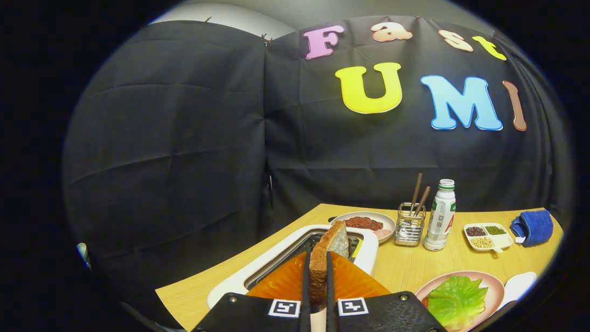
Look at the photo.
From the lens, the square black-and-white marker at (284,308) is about 5 cm away.
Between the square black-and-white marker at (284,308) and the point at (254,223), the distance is 101 cm.
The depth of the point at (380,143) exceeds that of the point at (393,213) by 12 cm.
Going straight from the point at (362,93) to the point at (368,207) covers 63 cm.
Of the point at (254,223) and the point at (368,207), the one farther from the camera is the point at (254,223).
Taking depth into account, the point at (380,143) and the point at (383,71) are 43 cm apart.
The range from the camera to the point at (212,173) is 78 cm.
